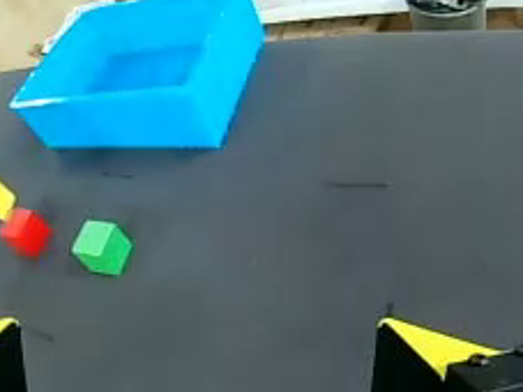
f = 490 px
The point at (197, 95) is 5.6 centimeters above the table.
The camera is 27.6 centimeters above the table.
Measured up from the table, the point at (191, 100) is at 5.6 centimeters.
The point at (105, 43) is 2.5 centimeters above the table.
